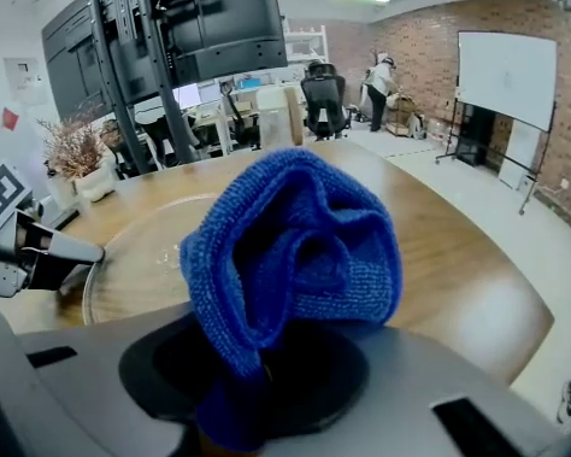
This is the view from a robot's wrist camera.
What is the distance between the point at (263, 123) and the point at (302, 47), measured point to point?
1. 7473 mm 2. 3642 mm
2. 3642 mm
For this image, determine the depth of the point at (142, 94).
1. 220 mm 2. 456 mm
2. 456 mm
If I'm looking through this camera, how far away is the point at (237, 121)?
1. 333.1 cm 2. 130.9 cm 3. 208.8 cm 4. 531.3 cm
3. 208.8 cm
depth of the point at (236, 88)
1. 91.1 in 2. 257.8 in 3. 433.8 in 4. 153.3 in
1. 91.1 in
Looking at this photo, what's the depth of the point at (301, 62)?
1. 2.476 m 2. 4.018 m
1. 2.476 m
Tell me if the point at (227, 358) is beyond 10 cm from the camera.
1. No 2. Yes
1. No
